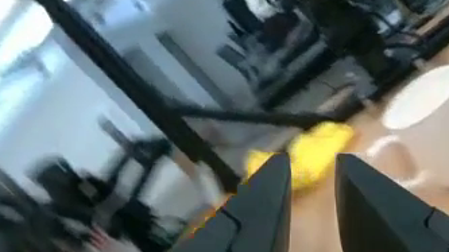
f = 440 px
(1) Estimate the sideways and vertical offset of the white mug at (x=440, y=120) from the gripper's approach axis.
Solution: 12.8 centimetres to the right, then 9.5 centimetres down
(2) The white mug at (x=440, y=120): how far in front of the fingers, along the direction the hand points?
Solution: 24.7 centimetres
